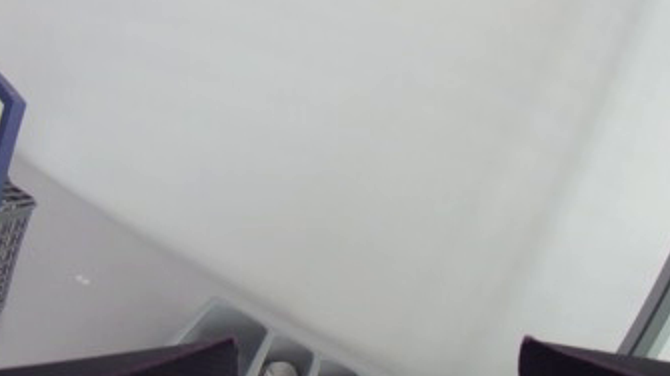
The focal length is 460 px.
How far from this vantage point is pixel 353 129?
2.612ft

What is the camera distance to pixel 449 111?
79.8 centimetres

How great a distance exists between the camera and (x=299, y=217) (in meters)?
0.800

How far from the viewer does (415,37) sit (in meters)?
0.791

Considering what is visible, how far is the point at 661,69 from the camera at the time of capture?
31.59 inches

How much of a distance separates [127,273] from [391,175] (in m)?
0.469

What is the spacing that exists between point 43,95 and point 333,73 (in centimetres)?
59.2

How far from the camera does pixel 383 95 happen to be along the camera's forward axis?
795 millimetres

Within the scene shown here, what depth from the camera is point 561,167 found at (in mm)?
807

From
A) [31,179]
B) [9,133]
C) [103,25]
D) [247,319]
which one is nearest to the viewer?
[9,133]

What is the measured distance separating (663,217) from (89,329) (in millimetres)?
1068

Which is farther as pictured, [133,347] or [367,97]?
[367,97]

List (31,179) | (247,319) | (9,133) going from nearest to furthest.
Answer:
1. (9,133)
2. (247,319)
3. (31,179)

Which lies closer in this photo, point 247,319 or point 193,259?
point 247,319

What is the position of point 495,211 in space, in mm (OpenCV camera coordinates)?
(295, 40, 807)

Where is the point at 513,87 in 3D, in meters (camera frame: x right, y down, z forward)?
(0.330, -0.197, 0.799)

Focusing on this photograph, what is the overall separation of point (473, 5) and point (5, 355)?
2.891 ft

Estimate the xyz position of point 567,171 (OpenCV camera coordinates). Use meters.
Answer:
(0.449, -0.041, 0.807)

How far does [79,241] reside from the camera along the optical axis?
2.002 ft

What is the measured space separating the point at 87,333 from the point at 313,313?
461mm

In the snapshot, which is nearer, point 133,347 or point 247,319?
point 133,347

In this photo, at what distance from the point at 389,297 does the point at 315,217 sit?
0.652 feet

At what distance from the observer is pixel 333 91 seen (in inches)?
31.21
